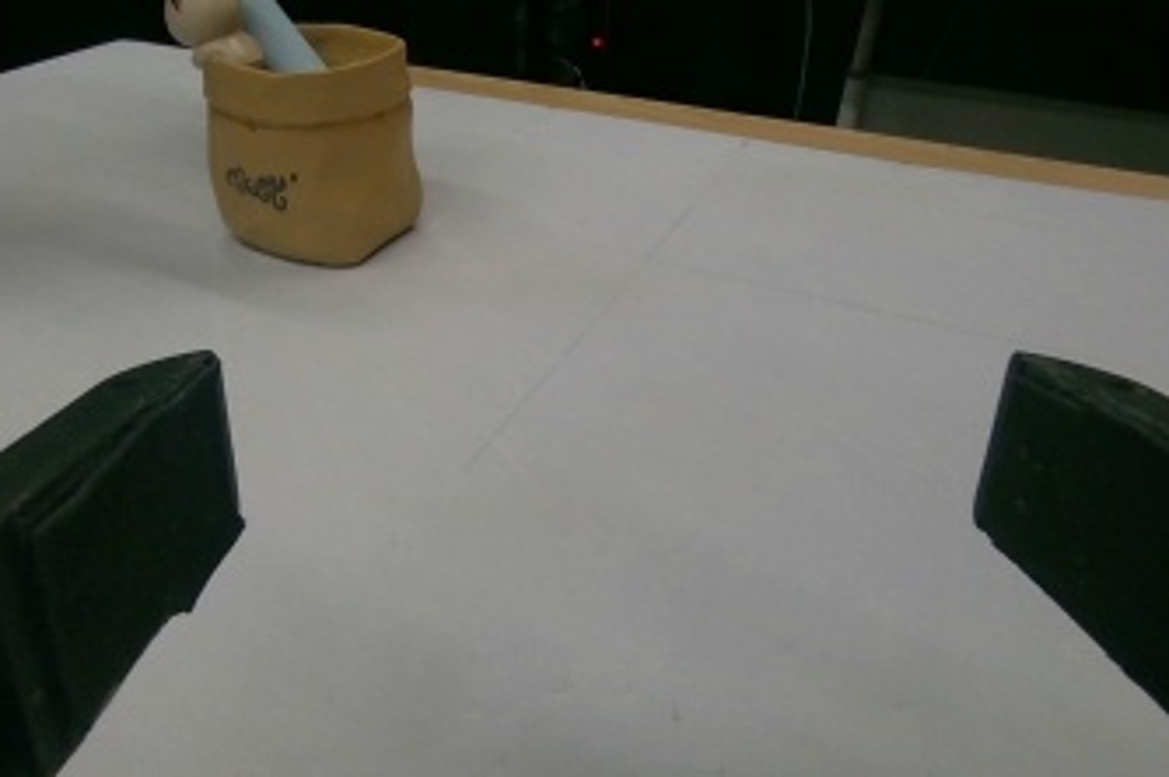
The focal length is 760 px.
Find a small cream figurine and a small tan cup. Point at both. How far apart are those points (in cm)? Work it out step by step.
Small cream figurine: pixel (204, 8), depth ~ 26.3 cm
Small tan cup: pixel (316, 190), depth ~ 28.2 cm
Offset in the image plane ~ 6.9 cm
Depth offset = 28.2 - 26.3 = 1.9 cm
Straight-line distance = sqrt(offset in the image plane**2 + depth offset**2) = sqrt(6.9**2 + 1.9**2) = 7.2 cm
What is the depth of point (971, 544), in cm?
18.5
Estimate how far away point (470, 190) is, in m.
0.363
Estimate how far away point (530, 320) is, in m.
0.270
